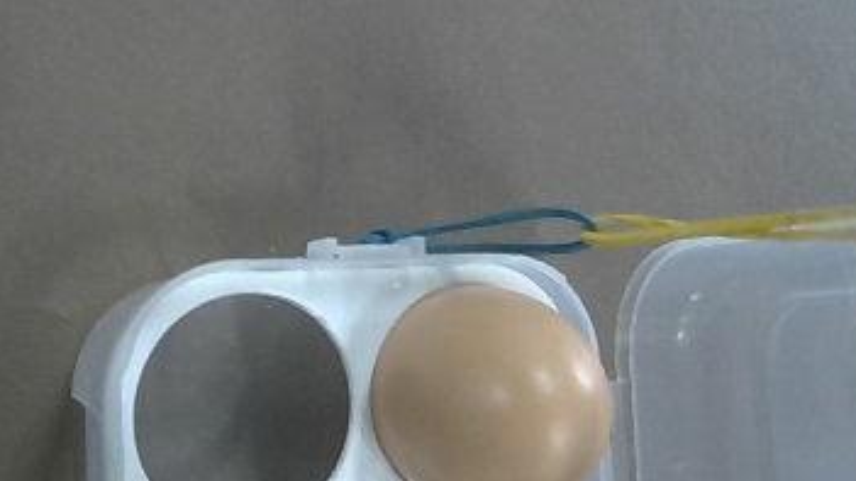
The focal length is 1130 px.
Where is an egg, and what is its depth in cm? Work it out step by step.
Location: (488, 396)
Edge pixels: (371, 400), (610, 400)
Apparent size = 610 - 371 = 239 px
Actual size ≈ 4.4 cm
Depth = focal length × actual size / apparent size = 1130 × 4.4 / 239 = 20.8 cm
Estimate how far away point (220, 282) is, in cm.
20.4
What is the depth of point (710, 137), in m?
0.302
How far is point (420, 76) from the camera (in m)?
0.263
